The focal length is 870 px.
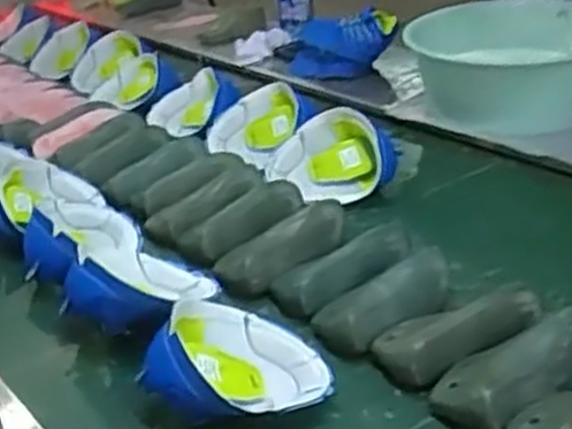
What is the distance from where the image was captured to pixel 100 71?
1711 millimetres

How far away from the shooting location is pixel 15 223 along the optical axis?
1.109m

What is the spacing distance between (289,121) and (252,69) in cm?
40.3

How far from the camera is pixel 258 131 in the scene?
139.1 cm

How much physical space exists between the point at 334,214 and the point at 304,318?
0.175 m

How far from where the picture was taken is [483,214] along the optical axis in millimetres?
1166

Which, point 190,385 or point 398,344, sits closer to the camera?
point 190,385

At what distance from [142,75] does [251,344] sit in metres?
0.906

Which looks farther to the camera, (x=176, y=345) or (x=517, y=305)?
(x=517, y=305)

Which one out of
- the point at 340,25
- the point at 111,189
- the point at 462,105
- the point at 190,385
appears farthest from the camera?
the point at 340,25

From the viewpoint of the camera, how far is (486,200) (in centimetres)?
121.0

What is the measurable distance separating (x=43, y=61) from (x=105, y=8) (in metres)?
0.486

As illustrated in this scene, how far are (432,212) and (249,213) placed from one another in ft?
0.805

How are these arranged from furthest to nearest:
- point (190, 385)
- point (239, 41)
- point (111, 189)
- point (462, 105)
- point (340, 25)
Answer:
point (239, 41), point (340, 25), point (462, 105), point (111, 189), point (190, 385)

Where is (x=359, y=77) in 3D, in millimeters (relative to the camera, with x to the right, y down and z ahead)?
(130, -252, 1639)

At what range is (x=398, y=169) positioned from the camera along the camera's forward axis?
1297mm

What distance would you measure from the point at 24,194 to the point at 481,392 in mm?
681

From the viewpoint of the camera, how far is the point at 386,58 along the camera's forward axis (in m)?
1.627

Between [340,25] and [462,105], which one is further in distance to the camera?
[340,25]

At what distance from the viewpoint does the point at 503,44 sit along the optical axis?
1493 millimetres

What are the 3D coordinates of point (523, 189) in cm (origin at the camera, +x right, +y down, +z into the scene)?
(31.2, -3.4, 123.7)

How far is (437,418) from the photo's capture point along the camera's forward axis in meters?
0.822

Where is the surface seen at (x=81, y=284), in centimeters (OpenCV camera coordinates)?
(-22.0, 7.6, 91.2)
